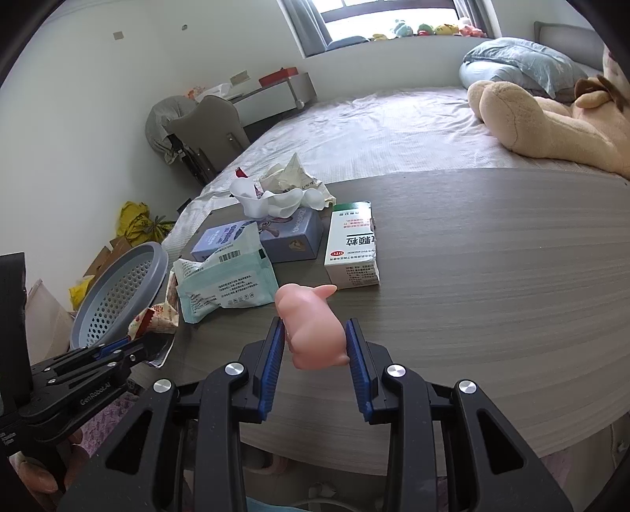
Pixel (304, 59) sits 1271 mm from the camera.
The depth at pixel (456, 379) is 115 mm.
The z-distance from the camera to pixel (302, 289) is 120 mm.
From pixel (456, 379) to pixel (251, 189) it is 221 mm.
From where the picture was taken, pixel (204, 200) is about 743 mm away.
Looking at pixel (251, 189) and pixel (193, 186), the camera sits closer to pixel (251, 189).
